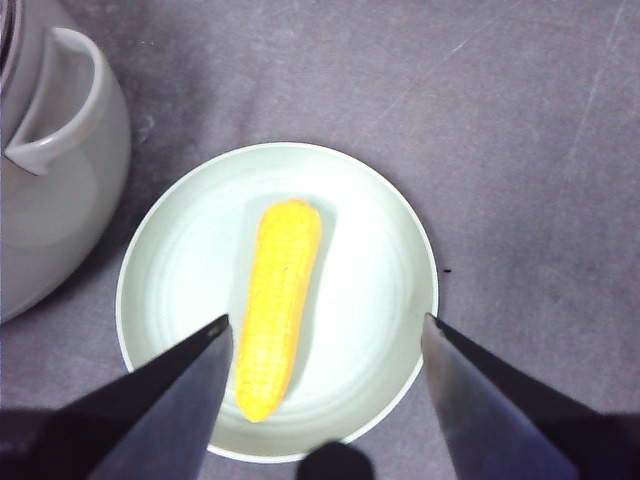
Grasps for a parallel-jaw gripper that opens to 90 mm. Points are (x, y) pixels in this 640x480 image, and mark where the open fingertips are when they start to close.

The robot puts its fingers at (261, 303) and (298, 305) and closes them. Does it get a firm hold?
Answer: No

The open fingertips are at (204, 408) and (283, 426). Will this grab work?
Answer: No

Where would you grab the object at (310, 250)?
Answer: [[238, 304], [321, 313]]

